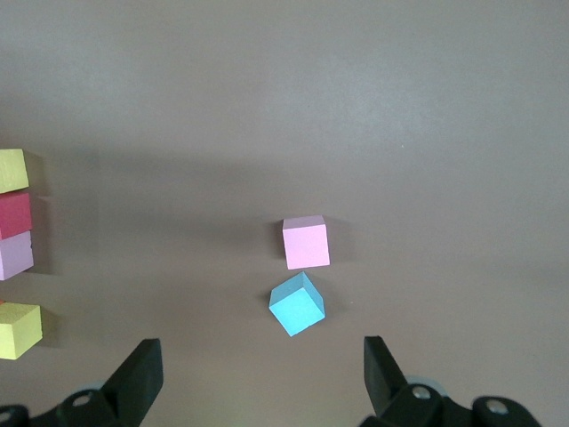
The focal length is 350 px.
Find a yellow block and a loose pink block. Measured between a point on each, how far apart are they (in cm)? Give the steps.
Yellow block: pixel (18, 330), depth ≈ 54.1 cm
Loose pink block: pixel (307, 243), depth ≈ 47.5 cm
Offset across the image ≈ 47.6 cm
Depth offset = 54.1 - 47.5 = 6.6 cm
Distance = √(offset across the image² + depth offset²) = √(47.6² + 6.6²) = 48.1 cm
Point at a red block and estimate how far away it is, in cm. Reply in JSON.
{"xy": [13, 214], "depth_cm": 50.9}
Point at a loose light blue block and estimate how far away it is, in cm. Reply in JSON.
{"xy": [298, 305], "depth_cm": 50.3}
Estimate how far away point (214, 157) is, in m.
0.513
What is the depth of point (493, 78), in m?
0.475
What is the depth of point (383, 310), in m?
0.563
